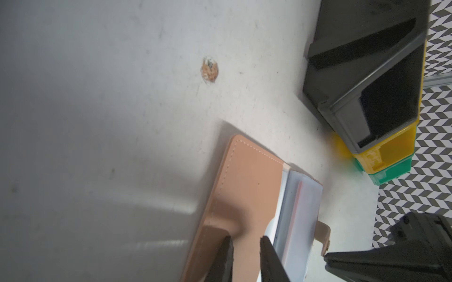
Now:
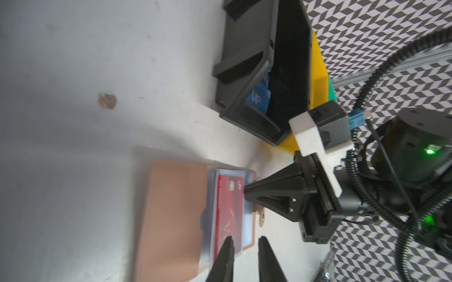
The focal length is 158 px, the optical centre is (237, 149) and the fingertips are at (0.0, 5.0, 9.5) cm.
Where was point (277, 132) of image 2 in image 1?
[366, 135]
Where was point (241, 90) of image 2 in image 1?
[361, 75]
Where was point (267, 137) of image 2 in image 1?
[351, 140]
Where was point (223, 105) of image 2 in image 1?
[323, 95]
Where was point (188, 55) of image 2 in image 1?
[287, 26]
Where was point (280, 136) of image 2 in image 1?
[367, 142]
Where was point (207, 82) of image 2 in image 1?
[299, 65]
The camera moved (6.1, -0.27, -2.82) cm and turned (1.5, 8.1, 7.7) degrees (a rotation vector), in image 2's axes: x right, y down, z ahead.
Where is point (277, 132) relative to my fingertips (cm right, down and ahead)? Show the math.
Same point in image 1: (366, 135)
Lens distortion: small
Without the rotation = (366, 135) rotated by (-1.5, -8.1, -7.7) degrees = (330, 126)
Parallax in x = 330 - 277 = 53 px
Pixels from centre = 330 - 237 = 93 px
Depth = (focal length · move right - pixels from centre · move ahead) / parallax = (158 · 6.1 - 93 · (-2.82)) / 53 = (963.8 - (-262.26)) / 53 = 1226.06 / 53 = 23.1 cm
Right of the camera = (x - centre x) · depth / focal length = (277 - 237) · 23.1 / 158 = 5.8 cm
Down from the camera = (y - centre y) · depth / focal length = (132 - 149) · 23.1 / 158 = -2.5 cm
From the fingertips = (right, down, depth) - fingertips = (5.8, -2.5, 23.1) - (0.0, 5.0, 9.5) = (5.8, -7.5, 13.6) cm
Between the fingers? no
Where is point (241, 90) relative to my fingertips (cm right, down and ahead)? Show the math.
Same point in image 1: (361, 75)
Lens distortion: small
Without the rotation = (361, 75) rotated by (-1.5, -8.1, -7.7) degrees = (318, 73)
Parallax in x = 318 - 241 = 77 px
Pixels from centre = 318 - 237 = 81 px
Depth = (focal length · move right - pixels from centre · move ahead) / parallax = (158 · 6.1 - 81 · (-2.82)) / 77 = (963.8 - (-228.42)) / 77 = 1192.22 / 77 = 15.5 cm
Right of the camera ≈ 0.4 cm
Down from the camera ≈ -5.5 cm
From the fingertips = (right, down, depth) - fingertips = (0.4, -5.5, 15.5) - (0.0, 5.0, 9.5) = (0.4, -10.5, 6.0) cm
Between the fingers? no
